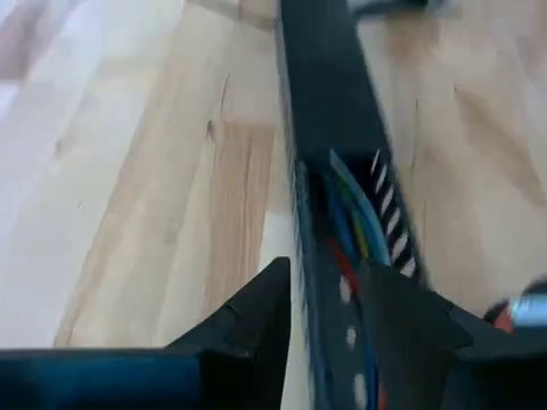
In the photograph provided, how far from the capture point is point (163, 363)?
34 mm

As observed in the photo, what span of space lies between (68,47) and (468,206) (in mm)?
323

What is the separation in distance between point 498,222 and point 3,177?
1.002ft

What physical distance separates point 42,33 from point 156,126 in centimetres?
14.9

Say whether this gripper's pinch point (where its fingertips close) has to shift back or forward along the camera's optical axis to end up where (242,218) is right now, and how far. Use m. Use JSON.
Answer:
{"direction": "forward", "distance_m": 0.111}

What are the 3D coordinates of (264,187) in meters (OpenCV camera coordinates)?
(-0.005, -0.011, 0.232)

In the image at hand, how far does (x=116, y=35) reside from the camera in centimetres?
31.2

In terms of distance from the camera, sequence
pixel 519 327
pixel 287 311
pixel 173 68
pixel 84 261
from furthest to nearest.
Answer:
pixel 173 68, pixel 84 261, pixel 519 327, pixel 287 311

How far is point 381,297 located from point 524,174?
0.728 ft

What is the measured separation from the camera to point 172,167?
9.39 inches

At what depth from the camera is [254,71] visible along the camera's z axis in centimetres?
29.3

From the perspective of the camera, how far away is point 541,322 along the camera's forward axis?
0.156m

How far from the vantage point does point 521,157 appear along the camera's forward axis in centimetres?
25.2

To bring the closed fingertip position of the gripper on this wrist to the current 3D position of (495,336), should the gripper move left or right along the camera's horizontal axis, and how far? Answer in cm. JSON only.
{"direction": "right", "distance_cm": 2.1}

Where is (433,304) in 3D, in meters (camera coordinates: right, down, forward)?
(0.032, 0.020, 0.071)

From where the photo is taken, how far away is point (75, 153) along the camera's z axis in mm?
243

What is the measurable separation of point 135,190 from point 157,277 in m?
0.060

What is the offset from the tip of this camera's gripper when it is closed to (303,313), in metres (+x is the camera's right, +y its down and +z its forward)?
(-0.001, 0.035, 0.078)

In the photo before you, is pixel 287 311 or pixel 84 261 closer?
pixel 287 311

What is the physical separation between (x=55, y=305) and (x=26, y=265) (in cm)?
3.0

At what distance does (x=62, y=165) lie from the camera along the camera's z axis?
0.778 feet

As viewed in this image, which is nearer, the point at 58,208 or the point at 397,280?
the point at 397,280

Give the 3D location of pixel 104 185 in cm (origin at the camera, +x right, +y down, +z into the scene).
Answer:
(-10.3, -1.2, 23.0)

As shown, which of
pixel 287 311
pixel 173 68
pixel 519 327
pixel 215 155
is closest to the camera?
pixel 287 311

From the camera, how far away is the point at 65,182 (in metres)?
0.230

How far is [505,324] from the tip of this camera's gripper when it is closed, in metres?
0.108

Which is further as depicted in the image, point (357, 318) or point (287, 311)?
point (357, 318)
